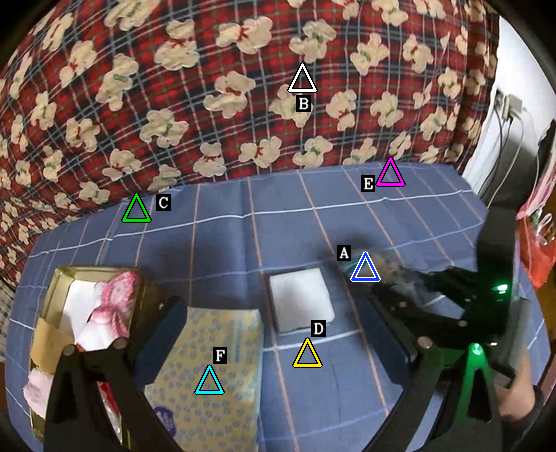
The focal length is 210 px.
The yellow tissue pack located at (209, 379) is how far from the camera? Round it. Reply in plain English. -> The yellow tissue pack located at (209, 379) is at a depth of 12 cm.
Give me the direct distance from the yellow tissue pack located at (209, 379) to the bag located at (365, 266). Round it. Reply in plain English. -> A string stretched from the yellow tissue pack located at (209, 379) to the bag located at (365, 266) would measure 16 cm.
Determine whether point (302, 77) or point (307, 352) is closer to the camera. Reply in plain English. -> Looking at point (302, 77) and point (307, 352), what sits nearer the lens is point (307, 352).
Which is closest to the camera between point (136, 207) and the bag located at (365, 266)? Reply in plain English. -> Comparing point (136, 207) and the bag located at (365, 266), the smaller distance from the camera belongs to the bag located at (365, 266).
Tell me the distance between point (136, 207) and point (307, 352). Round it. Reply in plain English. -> Point (136, 207) and point (307, 352) sit about 36 cm from each other.
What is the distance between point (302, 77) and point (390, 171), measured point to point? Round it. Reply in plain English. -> Straight-line distance, point (302, 77) to point (390, 171): 25 cm.
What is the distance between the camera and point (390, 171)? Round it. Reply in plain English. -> Point (390, 171) lies at roughly 37 cm from the camera.
